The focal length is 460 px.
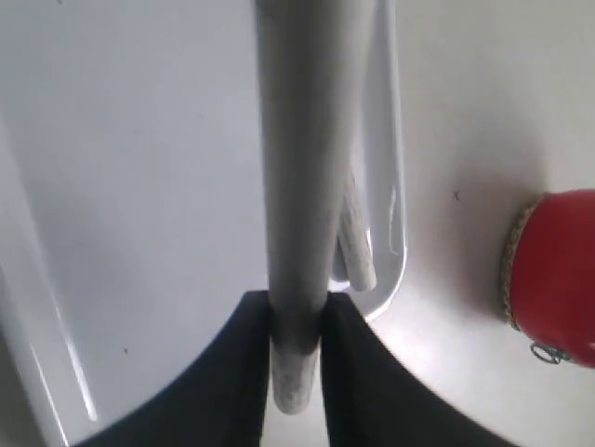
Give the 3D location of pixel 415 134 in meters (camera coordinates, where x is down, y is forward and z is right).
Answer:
(-0.041, 0.274, 0.071)

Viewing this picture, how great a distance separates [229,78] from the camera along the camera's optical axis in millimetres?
187

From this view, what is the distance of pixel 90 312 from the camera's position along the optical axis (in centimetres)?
16.4

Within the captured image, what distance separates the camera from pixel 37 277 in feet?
0.495

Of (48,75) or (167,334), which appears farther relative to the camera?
(167,334)

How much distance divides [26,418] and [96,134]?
9.7cm

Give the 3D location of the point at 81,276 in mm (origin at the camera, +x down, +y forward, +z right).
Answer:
(25, 160, -74)

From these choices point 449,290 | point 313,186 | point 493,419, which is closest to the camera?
point 313,186

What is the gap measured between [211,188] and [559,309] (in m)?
0.271

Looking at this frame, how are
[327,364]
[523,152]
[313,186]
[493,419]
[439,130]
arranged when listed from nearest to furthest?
[313,186]
[327,364]
[439,130]
[523,152]
[493,419]

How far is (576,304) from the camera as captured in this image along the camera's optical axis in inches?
12.37

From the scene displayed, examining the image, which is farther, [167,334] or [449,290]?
[449,290]

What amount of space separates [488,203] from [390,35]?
0.163 m

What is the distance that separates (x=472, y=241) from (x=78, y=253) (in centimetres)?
27.1

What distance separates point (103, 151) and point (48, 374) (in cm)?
7.8

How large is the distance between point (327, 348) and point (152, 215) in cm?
10.0

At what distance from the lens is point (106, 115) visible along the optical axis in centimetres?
15.8

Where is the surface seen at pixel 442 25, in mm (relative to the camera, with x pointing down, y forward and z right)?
(-106, 277, 88)

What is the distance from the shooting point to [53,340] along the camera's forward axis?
15.7cm

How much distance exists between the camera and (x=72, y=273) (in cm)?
15.8

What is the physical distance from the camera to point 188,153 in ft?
0.589

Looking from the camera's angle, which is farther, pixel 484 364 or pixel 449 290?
pixel 484 364

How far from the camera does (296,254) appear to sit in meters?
0.090
